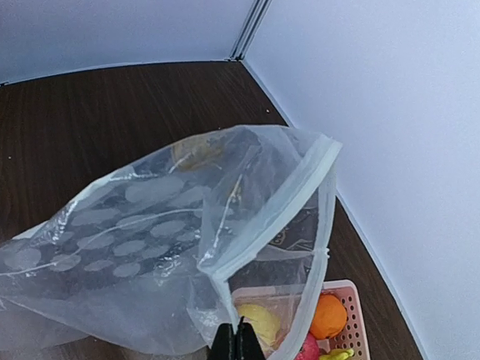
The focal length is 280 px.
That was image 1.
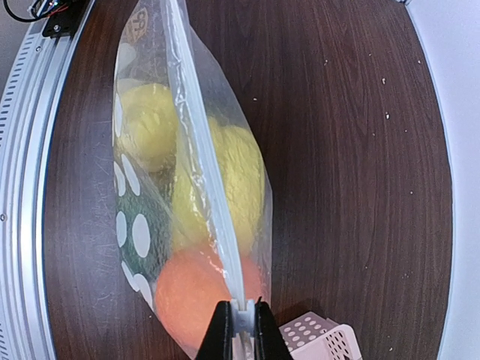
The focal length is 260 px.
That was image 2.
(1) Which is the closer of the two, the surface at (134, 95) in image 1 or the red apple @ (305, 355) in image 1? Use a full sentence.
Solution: The surface at (134, 95) in image 1 and the red apple @ (305, 355) in image 1 differ in depth, and the closer of them is the red apple @ (305, 355) in image 1.
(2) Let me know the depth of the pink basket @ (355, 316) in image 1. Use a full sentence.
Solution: The pink basket @ (355, 316) in image 1 lies at roughly 0.382 meters from the camera.
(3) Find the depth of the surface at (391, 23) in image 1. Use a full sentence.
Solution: The depth of the surface at (391, 23) in image 1 is 0.430 meters.
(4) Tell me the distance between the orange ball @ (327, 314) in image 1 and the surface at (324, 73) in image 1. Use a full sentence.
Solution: The direct distance between the orange ball @ (327, 314) in image 1 and the surface at (324, 73) in image 1 works out to 0.496 meters.
